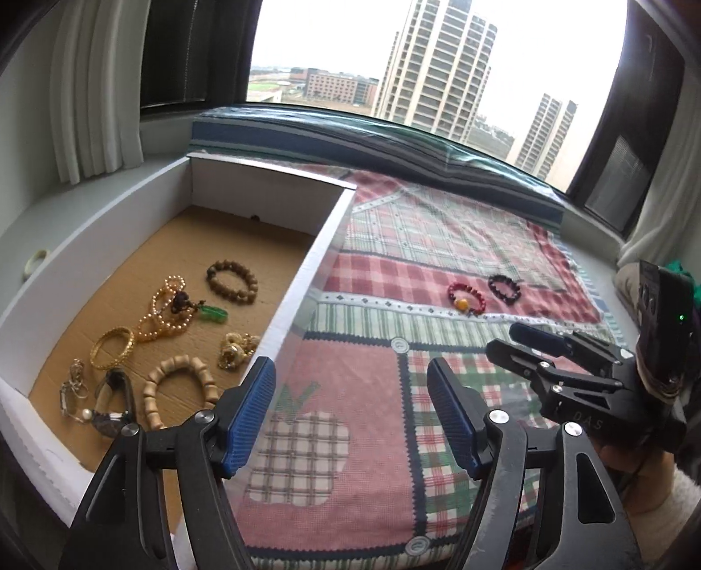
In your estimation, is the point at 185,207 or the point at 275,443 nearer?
the point at 275,443

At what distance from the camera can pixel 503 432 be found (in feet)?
0.213

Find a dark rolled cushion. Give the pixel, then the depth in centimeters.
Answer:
[397,143], 63.7 centimeters

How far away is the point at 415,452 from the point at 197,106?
960 mm

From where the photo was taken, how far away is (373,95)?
0.677 meters

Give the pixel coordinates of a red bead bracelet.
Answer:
(462,304)

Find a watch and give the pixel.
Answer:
[107, 419]

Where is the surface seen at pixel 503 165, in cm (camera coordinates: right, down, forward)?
(50.1, -39.3, 73.9)

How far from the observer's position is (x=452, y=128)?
0.737 m

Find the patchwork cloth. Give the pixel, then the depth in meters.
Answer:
[370,397], 0.271 meters

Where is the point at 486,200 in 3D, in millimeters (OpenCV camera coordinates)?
(406, -254, 725)

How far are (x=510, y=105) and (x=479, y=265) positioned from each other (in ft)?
2.110

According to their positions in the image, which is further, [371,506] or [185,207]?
[185,207]

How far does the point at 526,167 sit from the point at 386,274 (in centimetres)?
82.9

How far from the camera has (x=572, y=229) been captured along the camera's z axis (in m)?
0.785

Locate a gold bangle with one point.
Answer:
(99,352)

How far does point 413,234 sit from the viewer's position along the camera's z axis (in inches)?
20.49

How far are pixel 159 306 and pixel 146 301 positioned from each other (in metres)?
0.024

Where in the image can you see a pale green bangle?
(29, 263)

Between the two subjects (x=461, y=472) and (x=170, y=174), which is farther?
(x=170, y=174)

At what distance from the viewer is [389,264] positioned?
434mm

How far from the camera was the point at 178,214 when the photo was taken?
0.413 meters

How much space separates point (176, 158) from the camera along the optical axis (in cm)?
59.4
